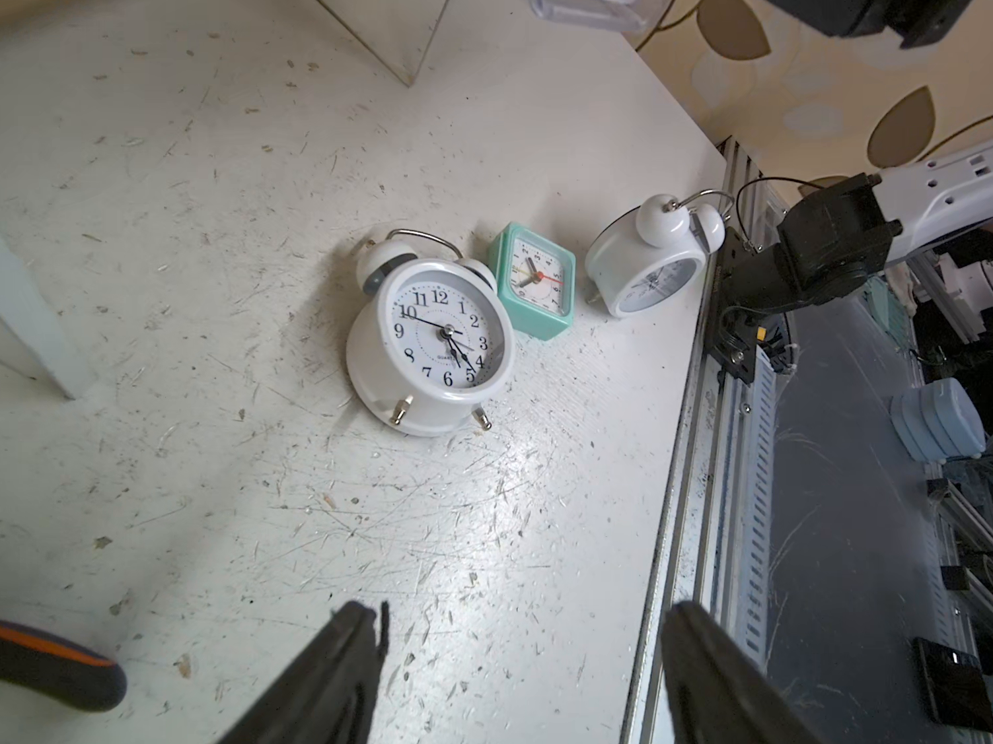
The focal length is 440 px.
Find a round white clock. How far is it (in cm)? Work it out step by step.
Position in the image: (433, 335)
Opposite edges: (428, 437), (434, 257)
Span in the image = sqrt((434 - 428)**2 + (437 - 257)**2) = 180 px
Real span ~ 9.1 cm
Depth = focal length * real span / span in the image = 440 * 9.1 / 180 = 22.2 cm
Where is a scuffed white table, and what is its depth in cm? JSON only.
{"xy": [165, 266], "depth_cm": 20.9}
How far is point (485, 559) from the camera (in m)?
0.25
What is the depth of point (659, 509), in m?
0.34
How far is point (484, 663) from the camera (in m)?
0.23
